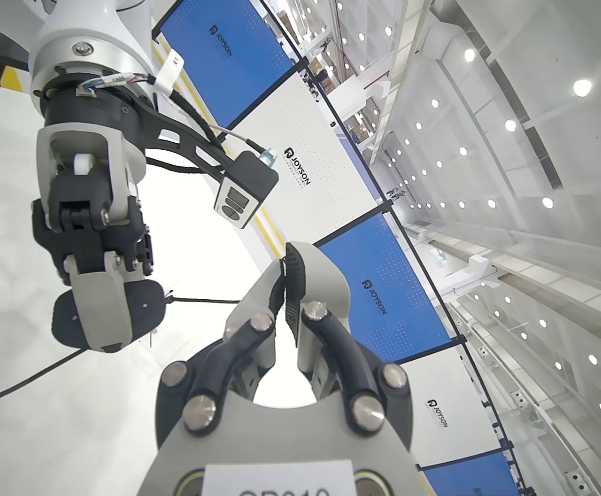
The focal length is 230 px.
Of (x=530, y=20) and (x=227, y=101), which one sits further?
(x=530, y=20)

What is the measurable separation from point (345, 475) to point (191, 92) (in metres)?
2.00

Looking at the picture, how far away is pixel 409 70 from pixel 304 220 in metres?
3.74

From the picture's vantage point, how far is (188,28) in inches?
56.70

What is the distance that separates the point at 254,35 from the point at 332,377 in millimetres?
1893

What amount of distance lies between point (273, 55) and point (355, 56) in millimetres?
3484

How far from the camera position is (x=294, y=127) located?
4.716ft

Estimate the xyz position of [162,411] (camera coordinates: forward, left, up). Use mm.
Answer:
(60, 37, -47)

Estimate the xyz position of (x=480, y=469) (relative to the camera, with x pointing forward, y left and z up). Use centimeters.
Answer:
(208.9, -187.3, -238.3)

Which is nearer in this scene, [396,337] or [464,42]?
[396,337]

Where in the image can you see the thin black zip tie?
(202, 299)

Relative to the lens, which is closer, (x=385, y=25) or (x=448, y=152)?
(x=385, y=25)

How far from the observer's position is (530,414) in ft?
12.45

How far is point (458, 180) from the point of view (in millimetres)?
4160

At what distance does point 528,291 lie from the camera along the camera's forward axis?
129.99 inches

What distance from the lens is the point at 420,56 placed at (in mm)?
3316

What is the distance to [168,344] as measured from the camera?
1.074 feet

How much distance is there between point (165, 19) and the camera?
141.9 centimetres
